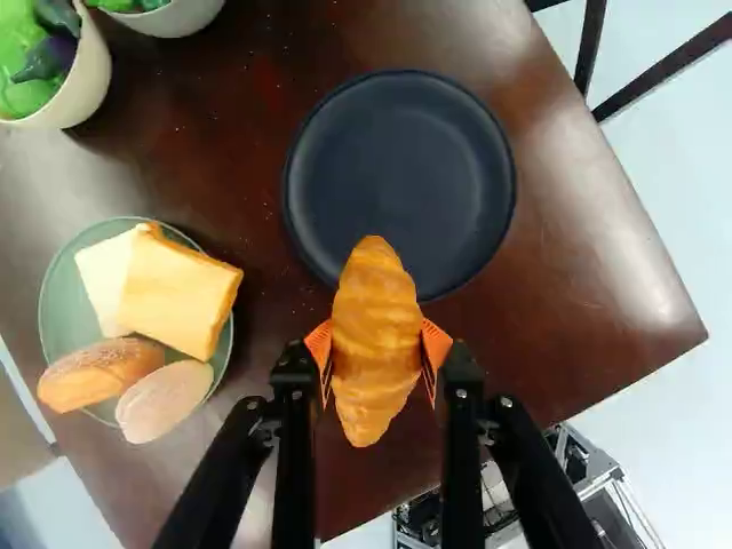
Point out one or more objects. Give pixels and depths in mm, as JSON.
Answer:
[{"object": "croissant", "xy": [376, 332], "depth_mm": 161}, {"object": "green plate", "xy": [69, 269], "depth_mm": 328}]

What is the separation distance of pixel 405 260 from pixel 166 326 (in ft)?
0.906

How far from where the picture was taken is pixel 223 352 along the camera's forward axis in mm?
322

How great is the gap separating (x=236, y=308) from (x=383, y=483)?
0.926ft

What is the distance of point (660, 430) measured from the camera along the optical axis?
39.14 inches

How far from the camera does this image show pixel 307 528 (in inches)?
3.11

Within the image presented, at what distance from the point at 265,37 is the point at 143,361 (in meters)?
0.404

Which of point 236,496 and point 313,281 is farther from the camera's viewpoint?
point 313,281

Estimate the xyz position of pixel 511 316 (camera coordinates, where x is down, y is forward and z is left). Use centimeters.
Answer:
(3.6, 31.8, -15.8)

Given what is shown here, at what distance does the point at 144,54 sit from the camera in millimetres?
327

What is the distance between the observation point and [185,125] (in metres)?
0.329

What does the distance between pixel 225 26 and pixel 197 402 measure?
0.446 meters

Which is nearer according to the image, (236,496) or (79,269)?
(236,496)

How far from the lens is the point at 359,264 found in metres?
0.172

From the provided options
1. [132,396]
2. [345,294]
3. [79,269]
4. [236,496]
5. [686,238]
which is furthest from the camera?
[686,238]

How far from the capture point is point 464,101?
0.969ft

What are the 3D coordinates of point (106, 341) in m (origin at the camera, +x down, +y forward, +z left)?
(0.064, 0.306, 0.308)

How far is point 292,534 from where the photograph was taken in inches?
3.04
